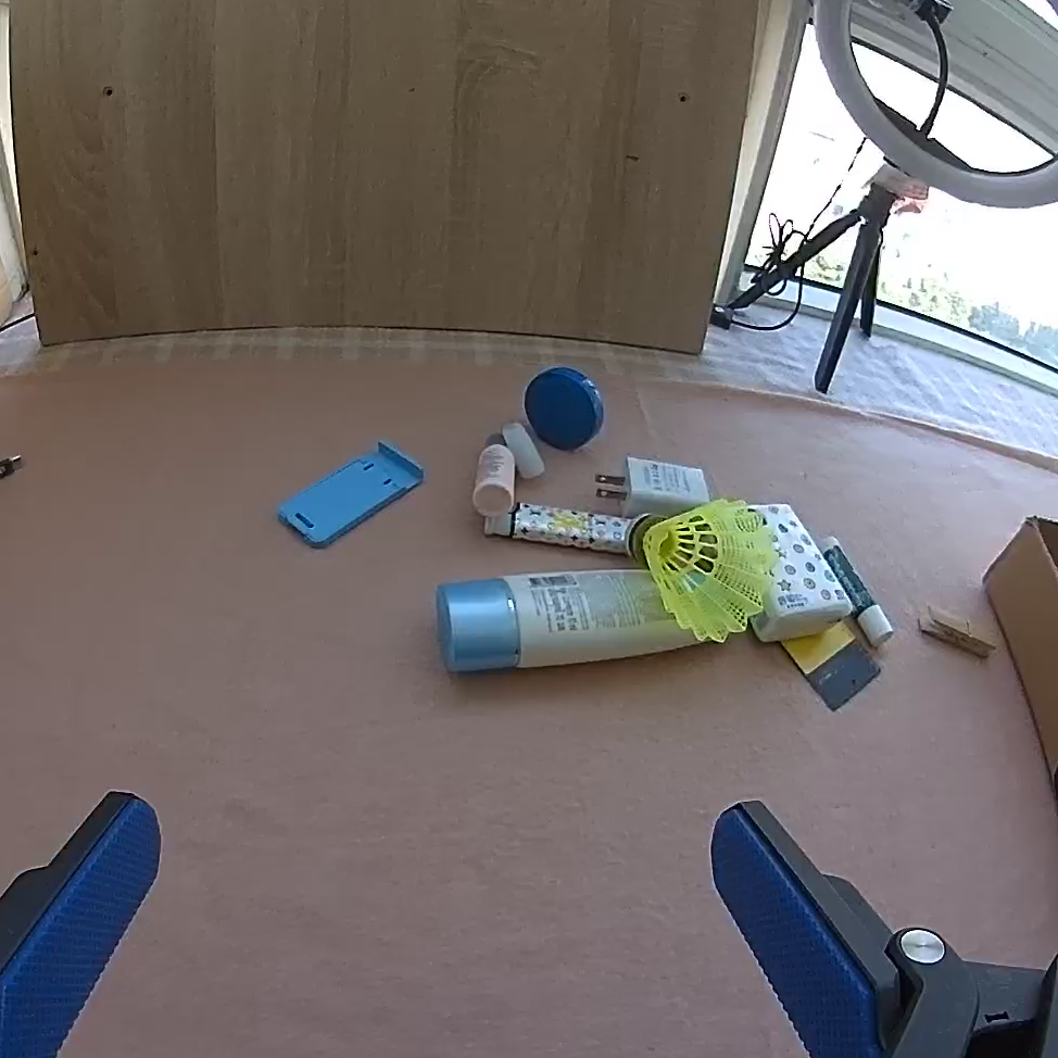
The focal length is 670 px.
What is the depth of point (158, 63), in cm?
32.7
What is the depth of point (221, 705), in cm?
28.1
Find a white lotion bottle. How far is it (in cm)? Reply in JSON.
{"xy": [527, 619], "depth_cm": 28.2}
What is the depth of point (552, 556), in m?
0.343
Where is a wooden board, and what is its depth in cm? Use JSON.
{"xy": [303, 95], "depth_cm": 35.6}
